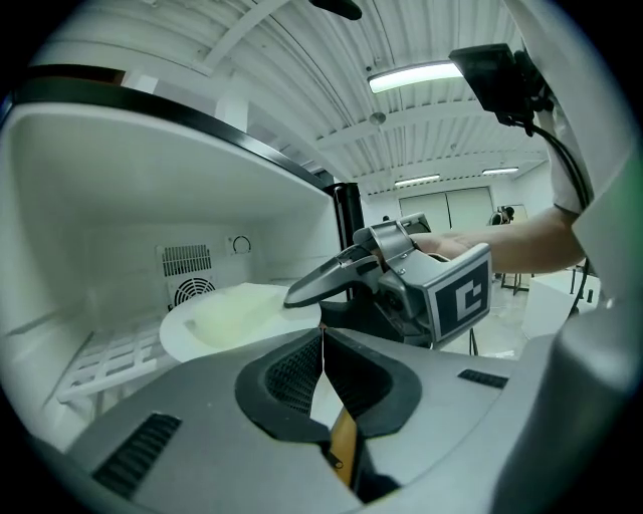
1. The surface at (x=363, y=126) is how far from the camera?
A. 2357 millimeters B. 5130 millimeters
A
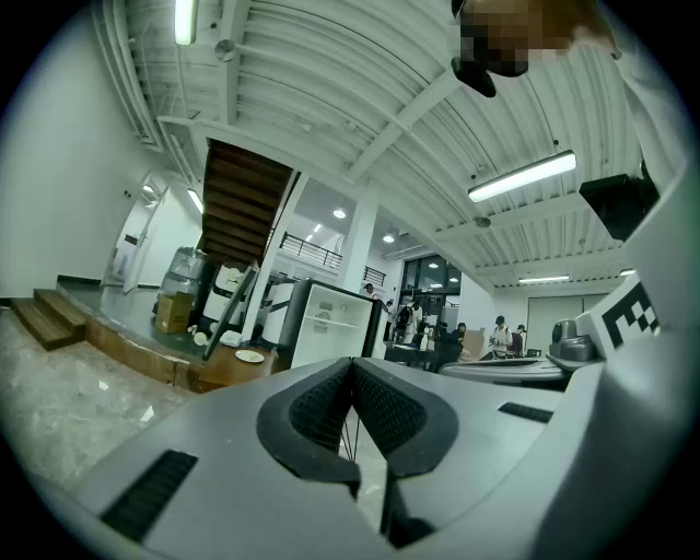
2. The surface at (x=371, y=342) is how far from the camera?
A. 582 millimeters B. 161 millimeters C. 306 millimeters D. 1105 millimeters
D
